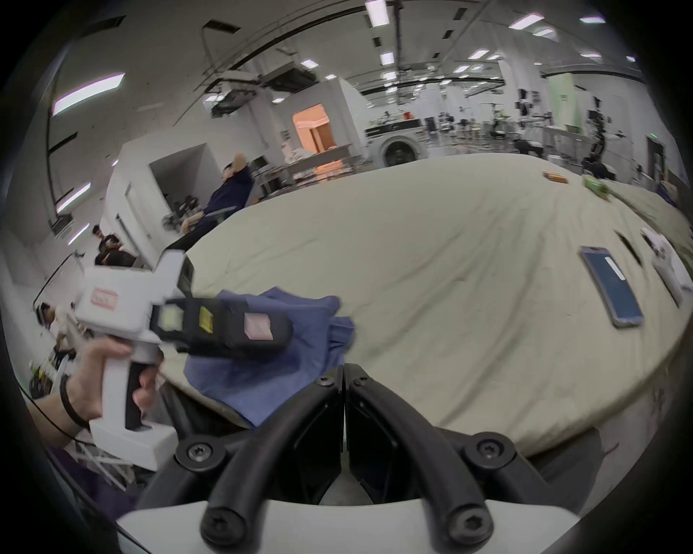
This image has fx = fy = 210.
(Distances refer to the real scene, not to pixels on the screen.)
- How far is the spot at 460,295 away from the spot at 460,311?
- About 2.5 cm
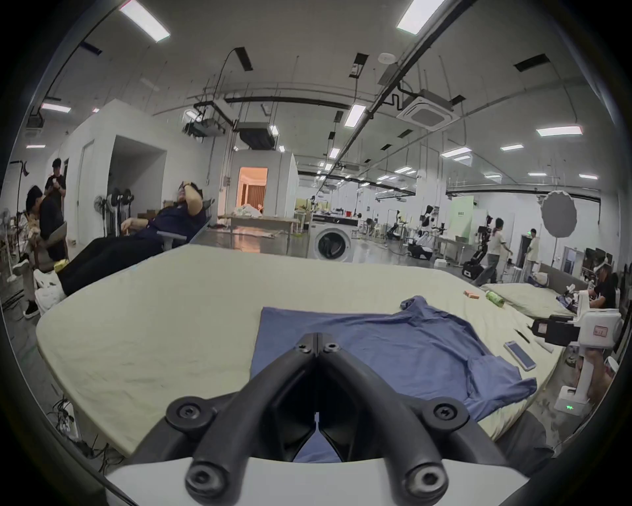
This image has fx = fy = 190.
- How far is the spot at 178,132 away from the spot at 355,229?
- About 591.2 cm
